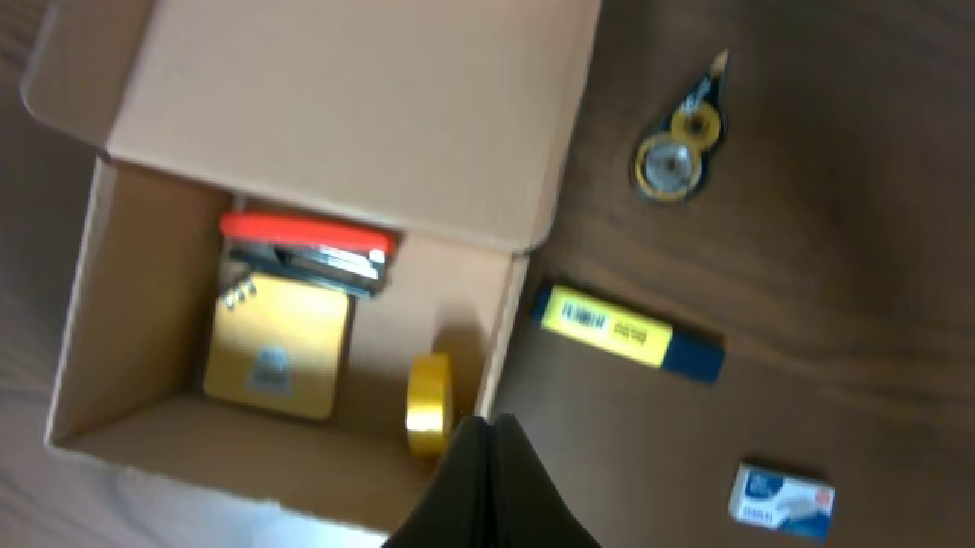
Question: Length of the small yellow label near 584,318? (in millimeters) No need to be exact.
Answer: Roughly 74 mm.

Question: Roughly how far is the small white-and-blue box near 783,503 from the small yellow label near 584,318 in the actual scene? (in millimeters) No need to be exact.
Answer: Roughly 161 mm.

Question: width of the small yellow label near 584,318? (in millimeters) No need to be exact.
Answer: Roughly 25 mm.

